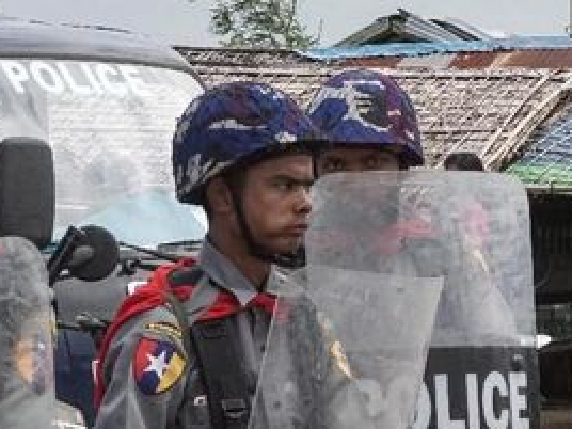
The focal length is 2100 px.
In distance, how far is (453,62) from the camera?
23342 mm

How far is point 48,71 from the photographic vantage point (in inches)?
246

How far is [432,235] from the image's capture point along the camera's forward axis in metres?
3.97

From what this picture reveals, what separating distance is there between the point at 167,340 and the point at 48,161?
1925 mm

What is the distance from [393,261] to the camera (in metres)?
3.64

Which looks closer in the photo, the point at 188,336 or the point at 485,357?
the point at 188,336

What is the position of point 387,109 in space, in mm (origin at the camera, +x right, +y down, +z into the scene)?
(235, -242, 4864)

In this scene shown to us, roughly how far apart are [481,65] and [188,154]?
65.6 ft

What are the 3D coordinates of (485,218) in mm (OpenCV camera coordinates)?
(402, 9, 4227)

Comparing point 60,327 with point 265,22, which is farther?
point 265,22

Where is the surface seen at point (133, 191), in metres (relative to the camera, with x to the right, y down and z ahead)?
(-0.45, -0.07, 6.20)

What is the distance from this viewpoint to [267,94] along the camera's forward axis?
3.29 meters

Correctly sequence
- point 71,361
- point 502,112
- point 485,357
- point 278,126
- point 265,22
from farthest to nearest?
1. point 265,22
2. point 502,112
3. point 71,361
4. point 485,357
5. point 278,126

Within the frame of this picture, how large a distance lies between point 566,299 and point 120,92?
44.0 ft

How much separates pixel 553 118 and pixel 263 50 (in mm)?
4631

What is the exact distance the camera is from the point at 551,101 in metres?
17.1

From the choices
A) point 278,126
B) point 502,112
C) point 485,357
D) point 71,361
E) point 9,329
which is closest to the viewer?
point 9,329

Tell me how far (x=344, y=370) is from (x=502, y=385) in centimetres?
143

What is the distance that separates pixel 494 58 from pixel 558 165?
6388 mm

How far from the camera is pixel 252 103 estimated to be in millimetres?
3257

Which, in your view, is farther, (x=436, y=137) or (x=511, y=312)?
(x=436, y=137)

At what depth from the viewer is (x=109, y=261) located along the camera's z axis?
5.24 meters

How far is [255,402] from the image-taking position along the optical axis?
9.69 ft
